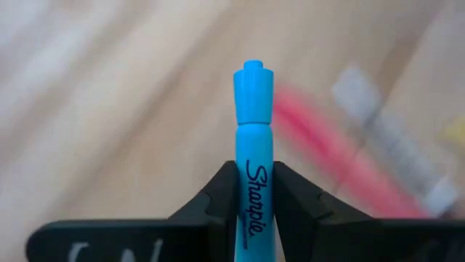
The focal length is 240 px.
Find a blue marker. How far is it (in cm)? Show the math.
Pixel: (252, 77)
Edges: (236, 161), (272, 161)
Size in the image = 272 − 236 = 36 px
True size ≈ 1.5 cm
Depth = focal length × true size ÷ size in the image = 240 × 1.5 ÷ 36 = 10.0 cm
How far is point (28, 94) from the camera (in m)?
0.172
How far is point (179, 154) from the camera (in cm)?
14.5
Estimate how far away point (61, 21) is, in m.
0.194
